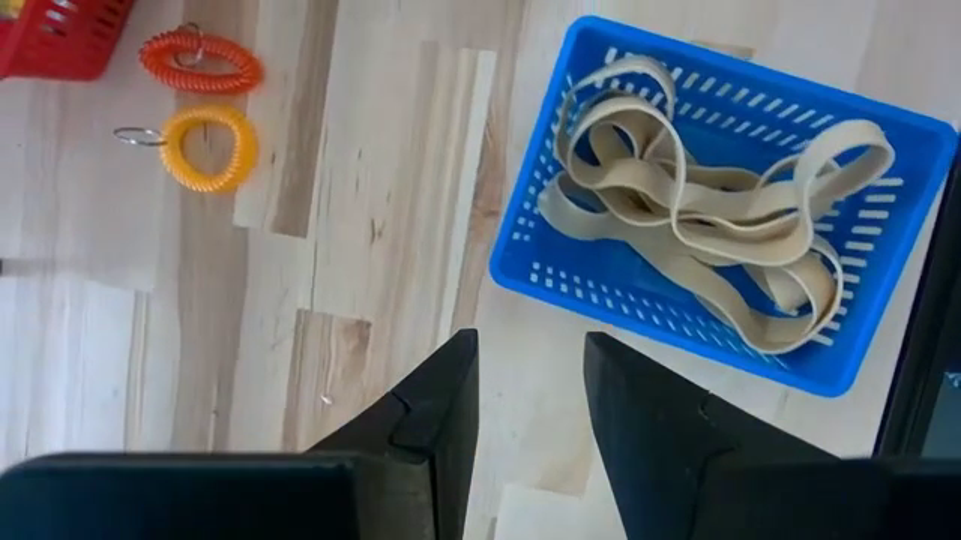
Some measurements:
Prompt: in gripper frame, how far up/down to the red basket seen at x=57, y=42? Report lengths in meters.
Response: up by 0.081 m

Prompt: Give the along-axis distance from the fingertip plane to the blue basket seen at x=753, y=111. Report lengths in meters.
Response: 0.126 m

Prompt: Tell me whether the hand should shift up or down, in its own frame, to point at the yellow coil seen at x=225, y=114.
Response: up

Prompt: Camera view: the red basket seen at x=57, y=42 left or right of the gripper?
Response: left

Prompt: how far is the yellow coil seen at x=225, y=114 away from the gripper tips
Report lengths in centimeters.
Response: 23.9 cm

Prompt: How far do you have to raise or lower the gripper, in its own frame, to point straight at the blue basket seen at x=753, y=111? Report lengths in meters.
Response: up by 0.050 m

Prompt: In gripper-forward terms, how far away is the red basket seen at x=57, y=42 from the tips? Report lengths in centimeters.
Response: 16.5 cm

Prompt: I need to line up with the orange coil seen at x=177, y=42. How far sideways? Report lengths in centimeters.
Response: left by 17.5 cm

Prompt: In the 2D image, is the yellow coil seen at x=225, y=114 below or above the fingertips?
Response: above

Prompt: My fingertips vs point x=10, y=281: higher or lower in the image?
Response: lower

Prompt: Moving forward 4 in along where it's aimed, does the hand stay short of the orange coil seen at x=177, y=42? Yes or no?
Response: yes

